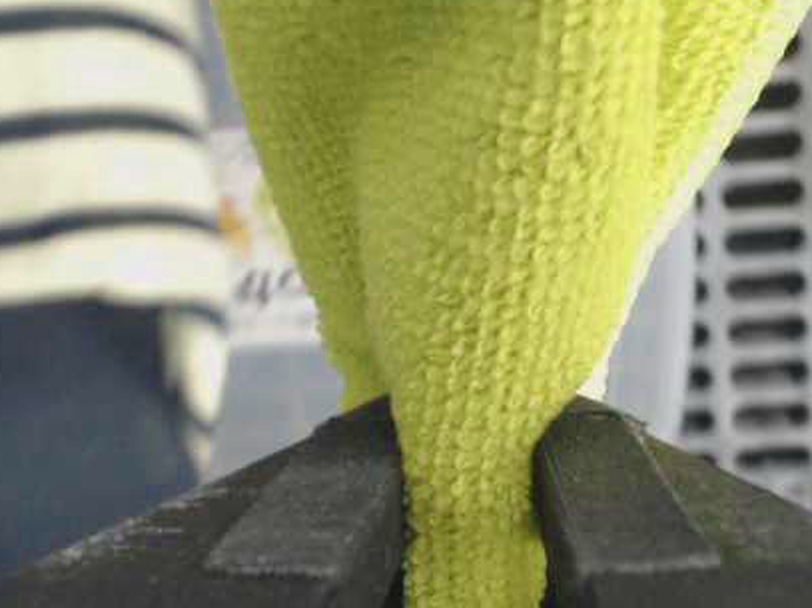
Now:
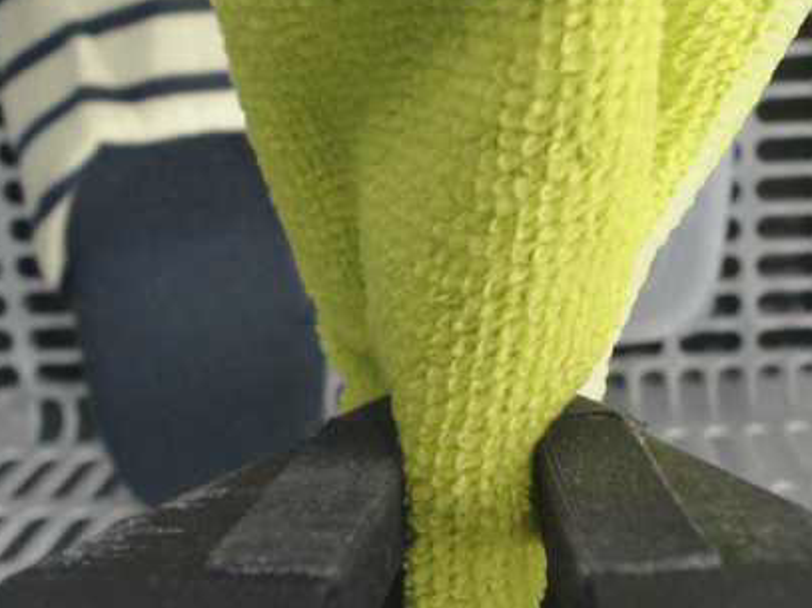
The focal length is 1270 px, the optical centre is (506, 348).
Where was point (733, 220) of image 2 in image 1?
[700, 322]
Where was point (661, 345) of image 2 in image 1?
hidden
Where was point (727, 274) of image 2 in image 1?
[696, 384]
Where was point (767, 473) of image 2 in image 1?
out of view
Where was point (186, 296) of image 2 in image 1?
[17, 461]
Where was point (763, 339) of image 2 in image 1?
[741, 459]
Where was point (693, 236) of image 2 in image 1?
[651, 348]
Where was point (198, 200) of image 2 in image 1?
[26, 343]
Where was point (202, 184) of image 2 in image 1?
[31, 323]
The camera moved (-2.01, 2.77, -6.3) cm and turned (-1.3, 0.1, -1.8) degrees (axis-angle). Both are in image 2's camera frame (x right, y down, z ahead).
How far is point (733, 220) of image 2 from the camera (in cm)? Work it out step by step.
Match in image 1: (700, 322)
Lens distortion: small
Without the rotation = (700, 322) rotated by (1.3, -0.1, 1.8) degrees = (699, 299)
Parallax in y = 299 − 220 = 79 px
Pixels from centre = 299 − 348 = -49 px
Depth = (focal length × move down − pixels from centre × move ahead) ÷ parallax = (1270 × 2.77 − (-49) × (-6.3)) ÷ 79 = (3517.9 − 308.7) ÷ 79 = 3209.2 ÷ 79 = 40.6 cm
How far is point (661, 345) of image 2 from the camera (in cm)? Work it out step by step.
Match in image 1: hidden, so can't triangulate
Depth by eye ≈ 41.4 cm
